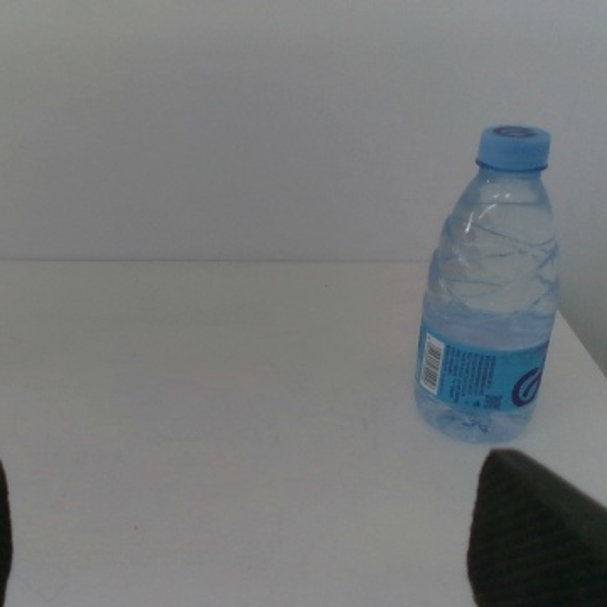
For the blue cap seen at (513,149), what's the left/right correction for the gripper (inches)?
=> It comes to 5 inches right.
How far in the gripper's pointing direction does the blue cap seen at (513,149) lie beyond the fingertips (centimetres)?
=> Close to 25 centimetres.
